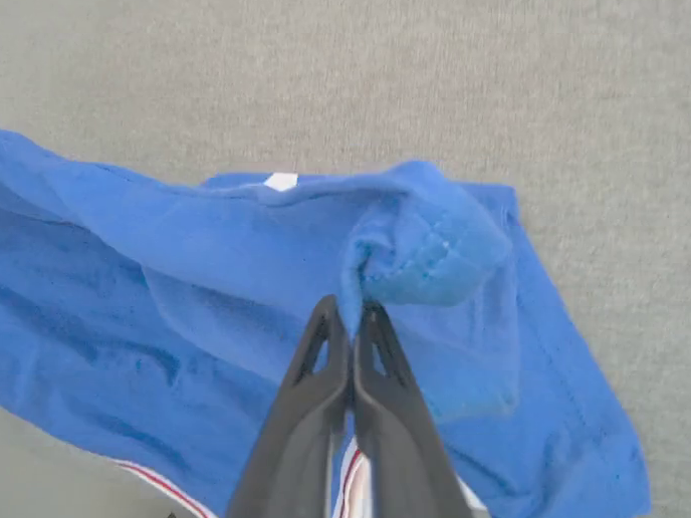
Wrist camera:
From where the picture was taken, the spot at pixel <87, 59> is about 0.408 m away.
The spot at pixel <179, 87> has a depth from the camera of 0.348 m.
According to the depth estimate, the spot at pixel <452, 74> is 0.263 m from the camera.
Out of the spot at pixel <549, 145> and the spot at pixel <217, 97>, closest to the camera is the spot at pixel <549, 145>.
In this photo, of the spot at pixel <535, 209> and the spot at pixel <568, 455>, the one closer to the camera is the spot at pixel <568, 455>.
